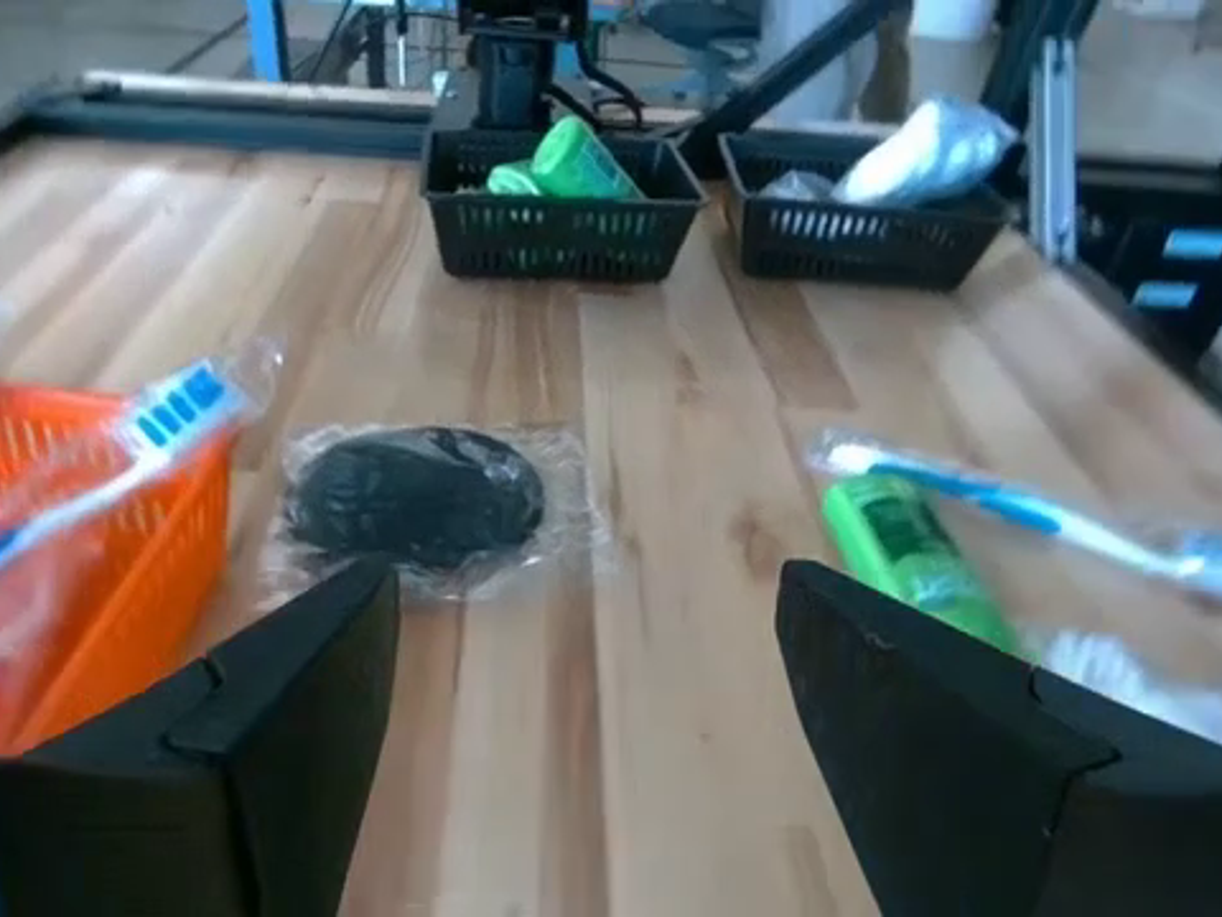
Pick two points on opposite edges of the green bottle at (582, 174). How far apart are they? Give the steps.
True size ≈ 3.6 cm
Endpoints: (559, 196), (610, 150)
Size in pixels = √((610 − 559)² + (196 − 150)²) = 69 px
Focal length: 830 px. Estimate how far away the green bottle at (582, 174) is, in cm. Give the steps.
Depth = focal length × true size ÷ size in pixels = 830 × 3.6 ÷ 69 = 43.3 cm
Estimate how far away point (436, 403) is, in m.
0.38
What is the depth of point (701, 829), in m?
0.22
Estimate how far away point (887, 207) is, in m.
0.46
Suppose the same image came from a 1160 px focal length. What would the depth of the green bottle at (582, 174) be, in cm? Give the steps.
Depth = focal length × true size ÷ size in pixels = 1160 × 3.6 ÷ 69 = 60.5 cm
